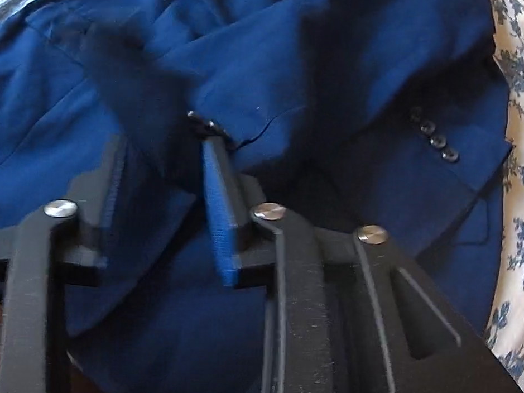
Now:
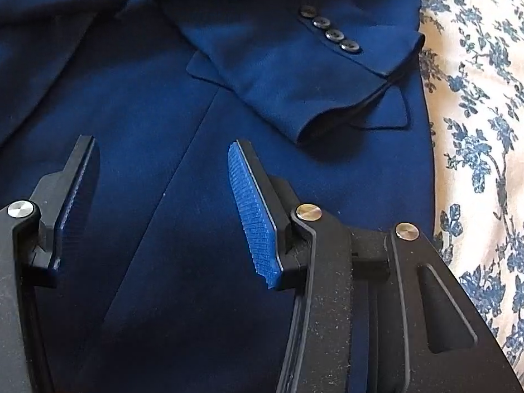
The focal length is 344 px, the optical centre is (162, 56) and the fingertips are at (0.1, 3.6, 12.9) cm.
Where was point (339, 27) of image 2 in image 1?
[442, 131]
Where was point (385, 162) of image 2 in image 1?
[463, 279]
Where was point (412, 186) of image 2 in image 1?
[478, 297]
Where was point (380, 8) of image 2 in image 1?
[476, 105]
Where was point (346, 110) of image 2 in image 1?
[443, 232]
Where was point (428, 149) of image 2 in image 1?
[497, 256]
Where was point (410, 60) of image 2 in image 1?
[498, 172]
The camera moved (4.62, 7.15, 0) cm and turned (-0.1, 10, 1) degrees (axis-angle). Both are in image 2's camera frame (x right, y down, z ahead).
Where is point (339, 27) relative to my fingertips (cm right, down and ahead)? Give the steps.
In image 1: (442, 131)
Lens distortion: too large to triangulate
Depth by eye: about 21.7 cm
Right of the camera: about 12.3 cm
Down from the camera: about -2.0 cm
From the fingertips = (right, down, depth) - fingertips = (12.3, -2.0, 21.7) - (0.1, 3.6, 12.9) = (12.2, -5.6, 8.8) cm
Would the fingertips close on that exact spot? no
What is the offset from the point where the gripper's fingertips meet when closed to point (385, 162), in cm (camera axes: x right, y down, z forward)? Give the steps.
In image 1: (463, 279)
Lens distortion: too large to triangulate
Depth by eye: about 13.4 cm
Right of the camera: about 10.7 cm
Down from the camera: about 5.1 cm
From the fingertips = (right, down, depth) - fingertips = (10.7, 5.1, 13.4) - (0.1, 3.6, 12.9) = (10.6, 1.5, 0.5) cm
Would the fingertips close on that exact spot? no
